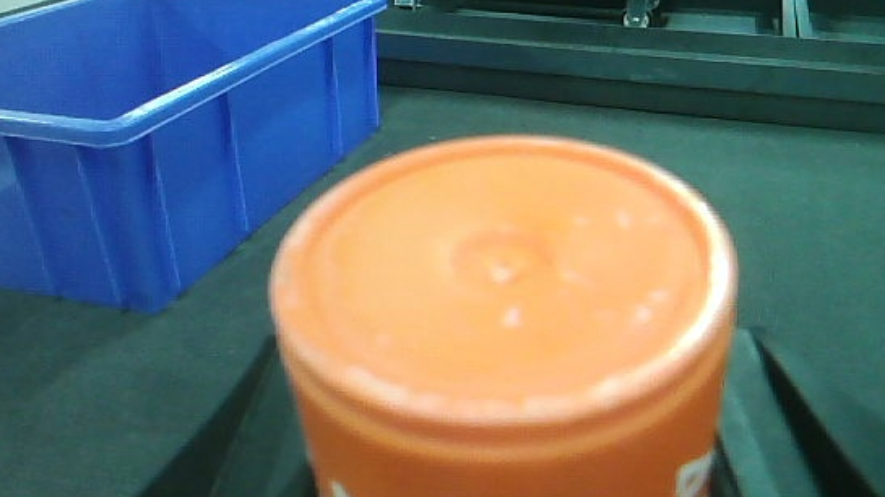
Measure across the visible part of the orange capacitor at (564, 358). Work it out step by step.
Physical size ≈ 4.5 cm
Edges: (283, 358), (726, 358)
Size in the image = 726 - 283 = 443 px
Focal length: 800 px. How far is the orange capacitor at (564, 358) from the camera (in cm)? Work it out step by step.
Distance from the camera = focal length · physical size / size in the image = 800 · 4.5 / 443 = 8.1 cm
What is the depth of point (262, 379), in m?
0.100
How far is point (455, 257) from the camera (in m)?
0.090
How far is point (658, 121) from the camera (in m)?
1.044
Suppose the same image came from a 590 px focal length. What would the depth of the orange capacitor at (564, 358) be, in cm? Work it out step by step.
Distance from the camera = focal length · physical size / size in the image = 590 · 4.5 / 443 = 6.0 cm
